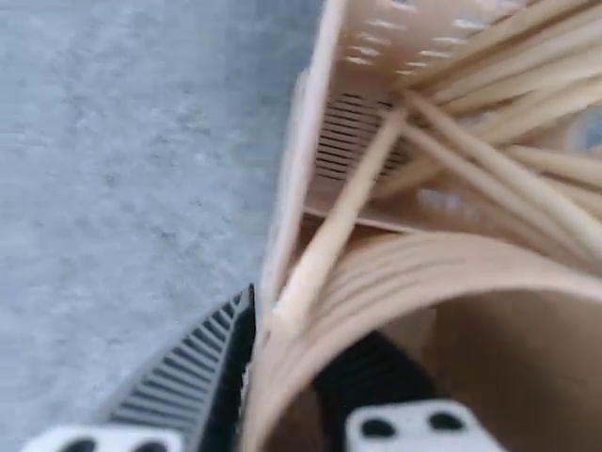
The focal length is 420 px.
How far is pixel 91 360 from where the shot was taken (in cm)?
25.6

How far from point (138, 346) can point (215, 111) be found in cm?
14.2

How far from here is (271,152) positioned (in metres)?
0.229

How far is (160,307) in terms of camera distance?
0.247m

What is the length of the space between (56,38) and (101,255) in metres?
0.121

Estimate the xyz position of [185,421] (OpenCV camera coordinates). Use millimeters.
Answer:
(-21, 36, 79)

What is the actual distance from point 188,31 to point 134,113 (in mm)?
52

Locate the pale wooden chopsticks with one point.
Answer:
(488, 180)

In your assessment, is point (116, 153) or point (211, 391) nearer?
point (211, 391)

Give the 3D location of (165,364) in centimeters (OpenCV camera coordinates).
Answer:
(-2.9, 3.0, 9.3)

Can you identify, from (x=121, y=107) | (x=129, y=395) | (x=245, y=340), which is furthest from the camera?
(x=121, y=107)

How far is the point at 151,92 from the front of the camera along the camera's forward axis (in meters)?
0.229

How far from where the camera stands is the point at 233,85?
22.5 cm

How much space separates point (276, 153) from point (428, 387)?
0.539 ft

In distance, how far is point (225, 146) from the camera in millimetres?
230

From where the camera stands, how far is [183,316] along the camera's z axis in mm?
247

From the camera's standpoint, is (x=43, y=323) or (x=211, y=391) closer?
(x=211, y=391)

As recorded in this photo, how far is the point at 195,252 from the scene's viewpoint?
240 mm
